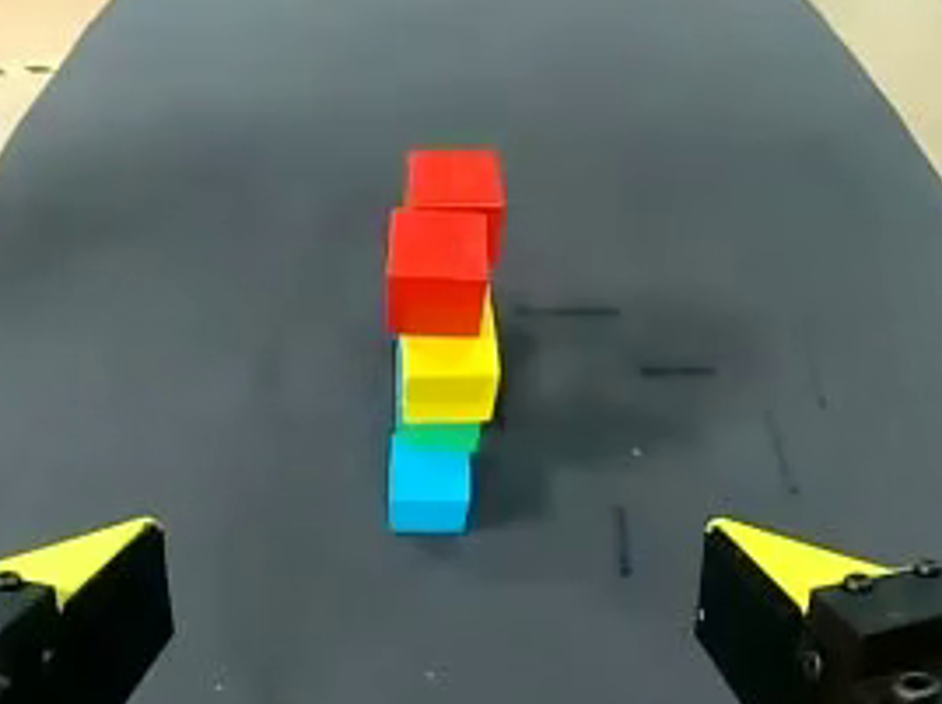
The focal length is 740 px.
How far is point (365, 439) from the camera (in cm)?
31.3
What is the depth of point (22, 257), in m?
0.374
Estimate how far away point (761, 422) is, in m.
0.328
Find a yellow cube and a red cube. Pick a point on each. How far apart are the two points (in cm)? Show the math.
Yellow cube: at (449, 376), depth: about 23.5 cm
Red cube: at (432, 264), depth: about 22.6 cm
Difference in the image plane: about 3.6 cm
Depth difference = 23.5 - 22.6 = 0.9 cm
Distance = sqrt(difference in the image plane^2 + depth difference^2) = sqrt(3.6^2 + 0.9^2) = 3.7 cm
